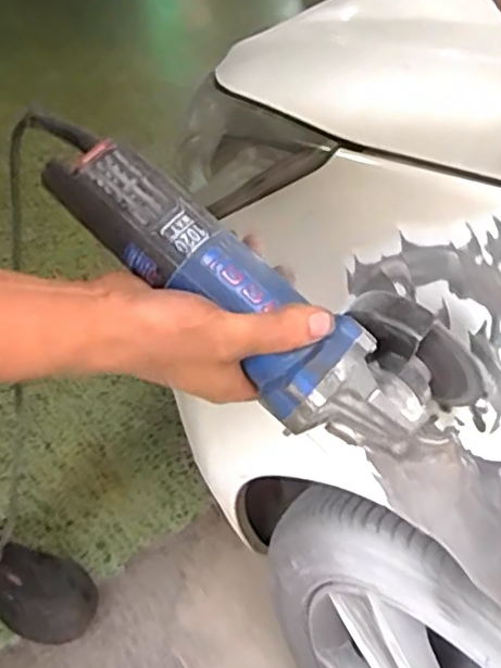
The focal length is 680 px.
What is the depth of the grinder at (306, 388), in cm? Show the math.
Opposite edges: (42, 169), (475, 403)
Physical size: about 29.6 cm
Apparent size = sqrt((475 - 42)^2 + (403 - 169)^2) = 492 px
Depth = focal length * physical size / apparent size = 680 * 29.6 / 492 = 40.9 cm
